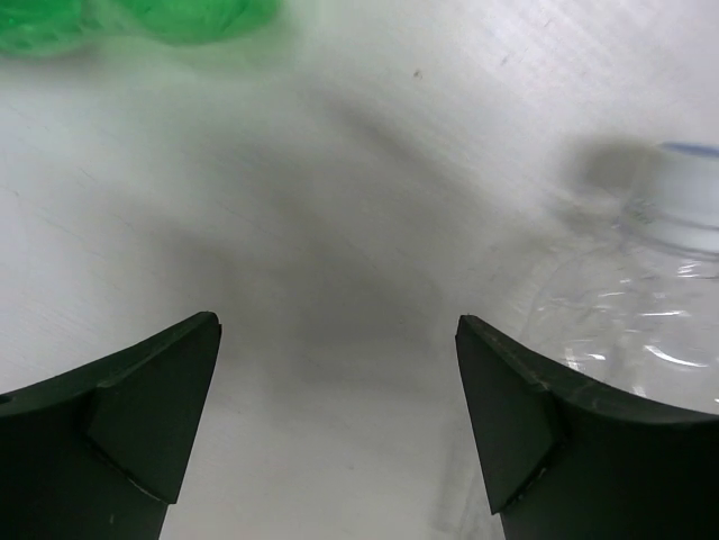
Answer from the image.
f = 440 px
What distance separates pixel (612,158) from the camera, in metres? 0.138 metres
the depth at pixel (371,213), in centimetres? 15.5 centimetres
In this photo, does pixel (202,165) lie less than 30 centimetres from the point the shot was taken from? yes
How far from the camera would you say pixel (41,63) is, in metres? 0.142 metres
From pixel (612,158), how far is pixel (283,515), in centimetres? 23.1 centimetres
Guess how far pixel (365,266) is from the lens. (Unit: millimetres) 165 millimetres
